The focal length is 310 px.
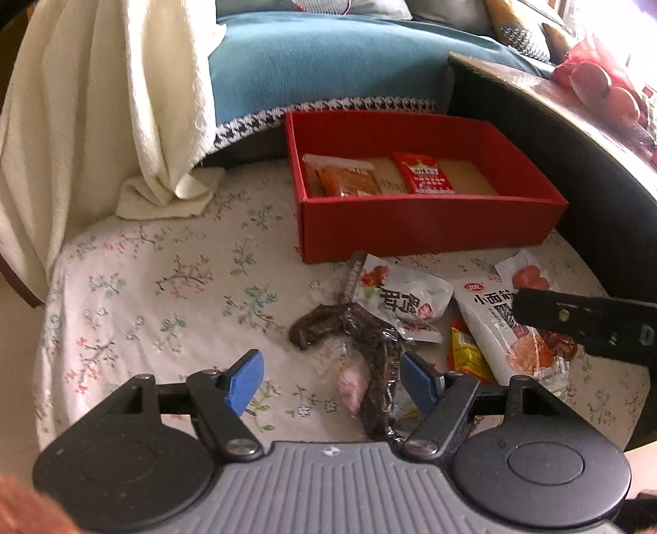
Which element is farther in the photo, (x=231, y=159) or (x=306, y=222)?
(x=231, y=159)

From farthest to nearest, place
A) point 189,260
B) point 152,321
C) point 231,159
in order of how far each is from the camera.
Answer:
point 231,159, point 189,260, point 152,321

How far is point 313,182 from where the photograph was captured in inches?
12.59

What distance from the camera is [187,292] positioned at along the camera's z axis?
24.3 cm

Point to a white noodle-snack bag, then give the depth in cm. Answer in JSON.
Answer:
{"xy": [501, 325], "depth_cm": 20.9}

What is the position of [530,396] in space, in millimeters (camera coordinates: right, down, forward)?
(65, 36, 80)

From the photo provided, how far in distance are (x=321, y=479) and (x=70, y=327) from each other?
0.29m

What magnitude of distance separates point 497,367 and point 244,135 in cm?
33.7

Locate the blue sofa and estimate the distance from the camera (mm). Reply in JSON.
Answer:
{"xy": [329, 66], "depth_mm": 300}

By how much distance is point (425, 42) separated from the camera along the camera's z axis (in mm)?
348

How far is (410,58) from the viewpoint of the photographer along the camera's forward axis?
33.6 cm

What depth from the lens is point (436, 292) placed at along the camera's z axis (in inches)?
9.18

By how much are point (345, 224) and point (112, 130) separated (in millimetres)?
269

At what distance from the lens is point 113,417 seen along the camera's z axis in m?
0.06

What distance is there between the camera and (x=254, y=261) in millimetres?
268

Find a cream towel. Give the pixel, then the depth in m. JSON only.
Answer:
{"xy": [103, 115], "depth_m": 0.211}

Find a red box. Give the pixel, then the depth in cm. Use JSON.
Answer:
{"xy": [427, 230], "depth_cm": 25.7}

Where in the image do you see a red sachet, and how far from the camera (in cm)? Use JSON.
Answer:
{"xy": [425, 173], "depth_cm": 35.0}

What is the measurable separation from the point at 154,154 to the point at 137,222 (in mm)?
87

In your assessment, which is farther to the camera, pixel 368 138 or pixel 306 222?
pixel 368 138

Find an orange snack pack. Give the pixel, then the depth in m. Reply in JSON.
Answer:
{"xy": [349, 183], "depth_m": 0.294}

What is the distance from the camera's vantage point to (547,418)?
0.06m

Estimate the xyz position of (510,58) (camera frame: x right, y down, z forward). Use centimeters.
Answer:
(39.7, -50.3, 44.5)
